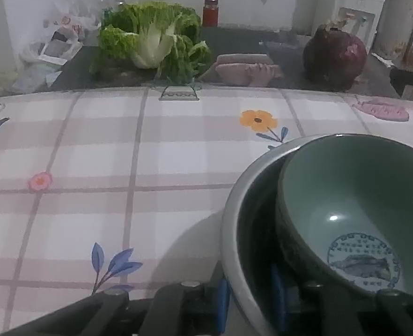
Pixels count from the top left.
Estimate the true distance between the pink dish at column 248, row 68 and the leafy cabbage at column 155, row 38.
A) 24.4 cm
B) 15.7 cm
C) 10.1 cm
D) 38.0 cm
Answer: B
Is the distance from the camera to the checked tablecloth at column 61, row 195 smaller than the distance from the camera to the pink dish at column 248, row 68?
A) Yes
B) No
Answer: A
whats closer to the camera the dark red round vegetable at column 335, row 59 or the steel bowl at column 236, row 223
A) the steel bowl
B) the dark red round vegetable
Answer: A
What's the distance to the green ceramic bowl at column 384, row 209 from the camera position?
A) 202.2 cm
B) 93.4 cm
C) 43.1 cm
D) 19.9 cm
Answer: D
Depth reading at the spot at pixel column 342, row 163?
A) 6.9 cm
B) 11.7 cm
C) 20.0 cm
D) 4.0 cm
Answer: C
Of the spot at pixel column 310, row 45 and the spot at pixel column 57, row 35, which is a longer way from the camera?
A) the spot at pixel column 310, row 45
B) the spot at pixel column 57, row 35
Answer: B
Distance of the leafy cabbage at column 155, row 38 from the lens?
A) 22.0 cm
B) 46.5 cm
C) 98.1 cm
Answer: B
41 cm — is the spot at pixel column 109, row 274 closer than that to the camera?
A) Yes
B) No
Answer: A
